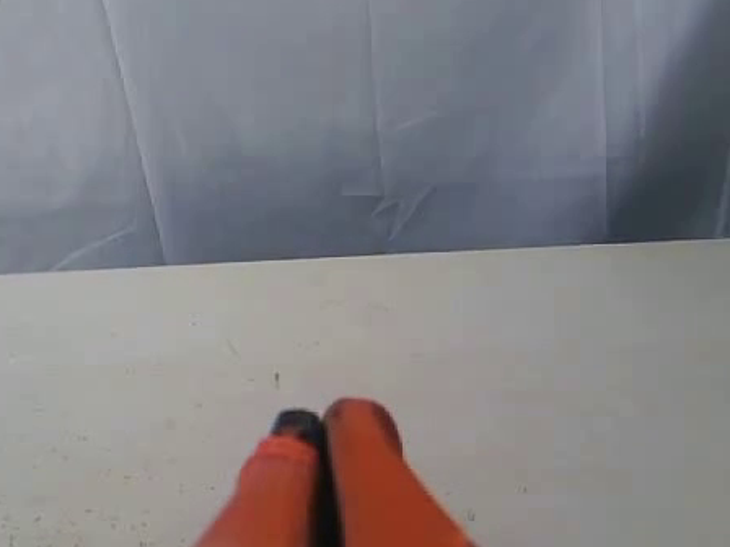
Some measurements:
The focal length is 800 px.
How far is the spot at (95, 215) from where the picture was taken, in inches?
33.4 in.
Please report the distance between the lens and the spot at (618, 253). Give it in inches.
Maybe 28.0 in.
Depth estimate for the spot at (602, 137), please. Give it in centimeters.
79.0 cm from the camera.
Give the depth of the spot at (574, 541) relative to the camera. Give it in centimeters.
Its depth is about 44.8 cm.
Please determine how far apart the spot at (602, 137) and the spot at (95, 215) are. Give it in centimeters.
It's about 52.6 cm.
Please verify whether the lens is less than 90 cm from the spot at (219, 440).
yes
